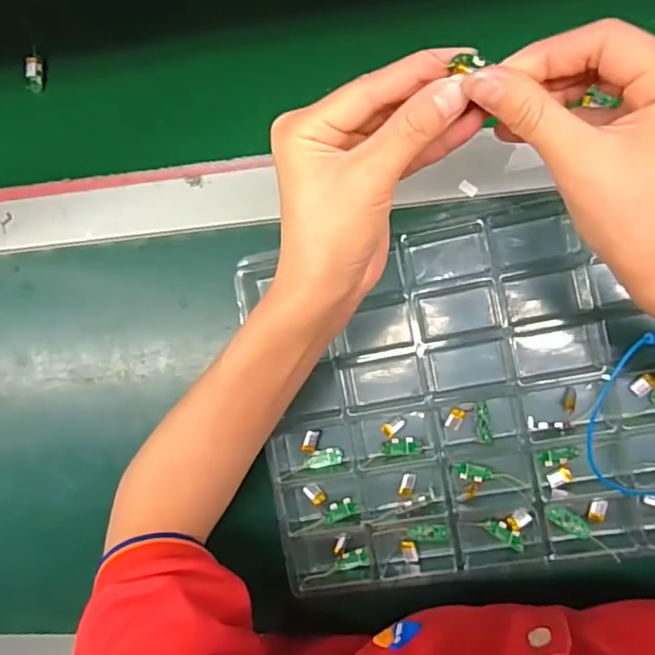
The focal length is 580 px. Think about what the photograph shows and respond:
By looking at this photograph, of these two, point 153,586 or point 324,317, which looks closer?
point 324,317

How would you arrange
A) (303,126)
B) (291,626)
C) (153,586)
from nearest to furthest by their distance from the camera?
1. (303,126)
2. (153,586)
3. (291,626)

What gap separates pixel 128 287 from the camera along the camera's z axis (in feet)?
1.473

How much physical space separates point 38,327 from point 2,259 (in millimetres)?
59

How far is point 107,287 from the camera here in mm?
453

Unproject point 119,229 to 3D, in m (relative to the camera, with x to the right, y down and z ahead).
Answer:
(-0.156, -0.074, 0.451)

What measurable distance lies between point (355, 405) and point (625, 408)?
18.2cm

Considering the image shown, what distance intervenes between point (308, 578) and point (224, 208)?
27.5 cm

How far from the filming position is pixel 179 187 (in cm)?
44.0

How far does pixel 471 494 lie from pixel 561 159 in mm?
237

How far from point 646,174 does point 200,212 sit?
0.312 m

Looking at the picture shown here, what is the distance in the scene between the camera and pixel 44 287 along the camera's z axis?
46.4cm

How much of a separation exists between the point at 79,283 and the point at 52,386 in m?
0.082

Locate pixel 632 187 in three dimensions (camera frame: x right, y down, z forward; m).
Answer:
(0.120, -0.055, 0.218)

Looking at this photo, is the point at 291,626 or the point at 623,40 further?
the point at 291,626

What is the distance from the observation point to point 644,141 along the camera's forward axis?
21.1cm

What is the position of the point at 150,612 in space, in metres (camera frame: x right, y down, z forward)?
(-0.090, 0.147, 0.301)

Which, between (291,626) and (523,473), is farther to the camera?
(291,626)

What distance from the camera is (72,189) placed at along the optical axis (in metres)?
0.459

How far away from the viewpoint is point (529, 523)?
0.375 m

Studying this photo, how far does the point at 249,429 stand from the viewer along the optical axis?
1.080ft

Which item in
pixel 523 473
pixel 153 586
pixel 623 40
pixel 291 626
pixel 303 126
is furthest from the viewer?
pixel 291 626

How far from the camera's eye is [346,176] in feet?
0.808
